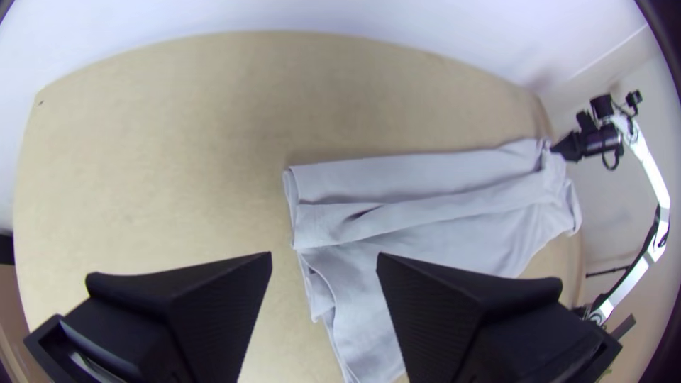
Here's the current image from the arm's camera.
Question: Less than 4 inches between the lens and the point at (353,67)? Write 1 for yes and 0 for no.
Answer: 0

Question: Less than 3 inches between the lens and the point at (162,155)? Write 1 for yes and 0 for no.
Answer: 0

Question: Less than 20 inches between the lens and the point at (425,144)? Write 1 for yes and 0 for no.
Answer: 1

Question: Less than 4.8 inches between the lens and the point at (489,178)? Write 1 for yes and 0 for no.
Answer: 0

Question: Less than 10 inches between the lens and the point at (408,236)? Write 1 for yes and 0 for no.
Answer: 1

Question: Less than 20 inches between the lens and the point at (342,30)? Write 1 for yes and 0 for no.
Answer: 1

